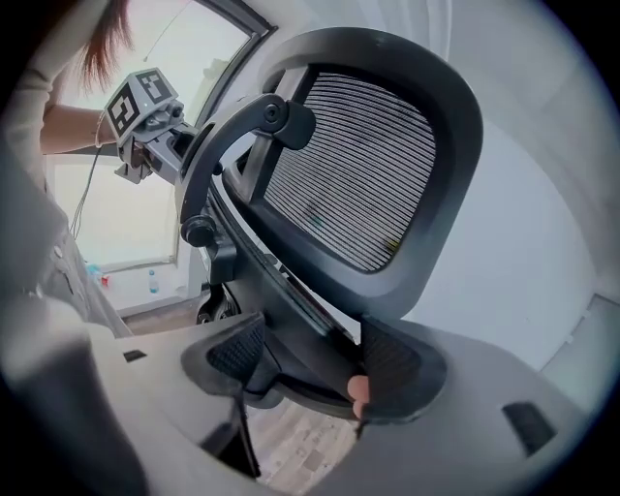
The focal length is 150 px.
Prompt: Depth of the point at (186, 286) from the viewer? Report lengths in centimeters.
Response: 77

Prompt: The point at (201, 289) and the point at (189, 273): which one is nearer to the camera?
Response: point at (189, 273)

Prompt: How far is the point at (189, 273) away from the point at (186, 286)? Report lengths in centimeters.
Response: 13

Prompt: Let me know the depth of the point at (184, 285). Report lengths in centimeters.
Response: 78

